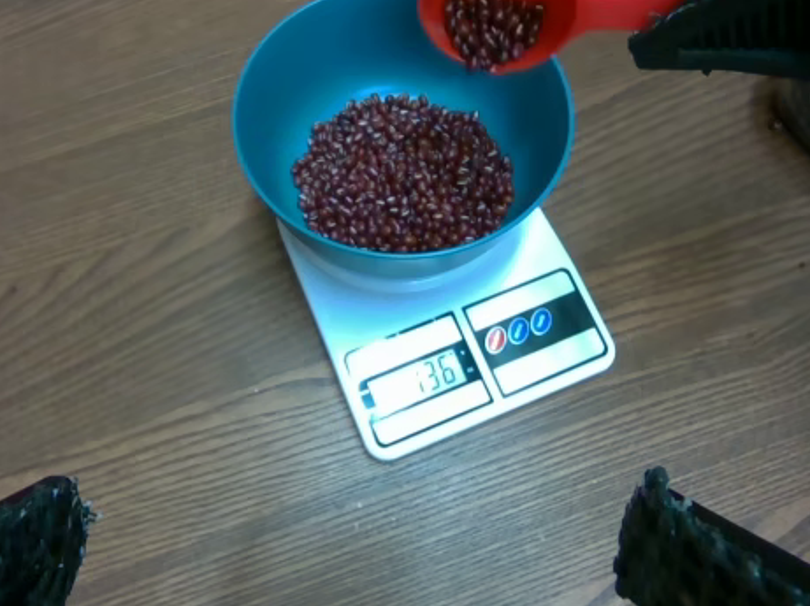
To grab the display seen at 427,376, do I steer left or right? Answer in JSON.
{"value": "right"}
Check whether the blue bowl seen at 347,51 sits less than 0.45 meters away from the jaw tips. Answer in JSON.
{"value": true}
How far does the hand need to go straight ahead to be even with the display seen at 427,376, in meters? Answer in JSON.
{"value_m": 0.197}
